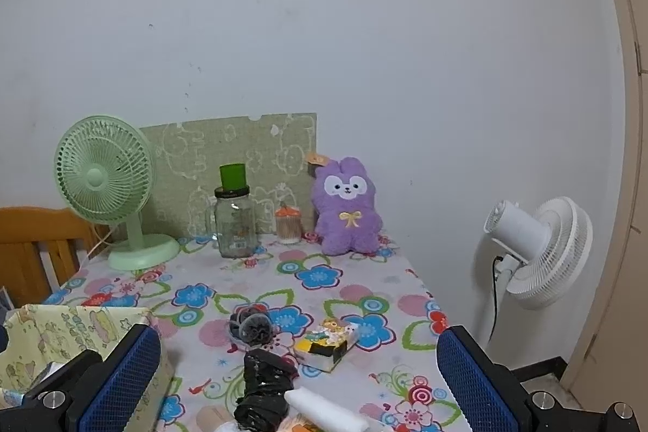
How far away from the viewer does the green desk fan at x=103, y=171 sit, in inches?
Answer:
About 20.7 inches from the camera.
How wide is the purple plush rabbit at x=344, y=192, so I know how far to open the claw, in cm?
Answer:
12.1 centimetres or so.
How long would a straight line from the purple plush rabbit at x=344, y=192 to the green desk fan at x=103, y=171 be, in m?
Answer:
About 0.475 metres apart.
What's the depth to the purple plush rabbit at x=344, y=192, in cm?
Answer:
The depth is 68.3 centimetres.
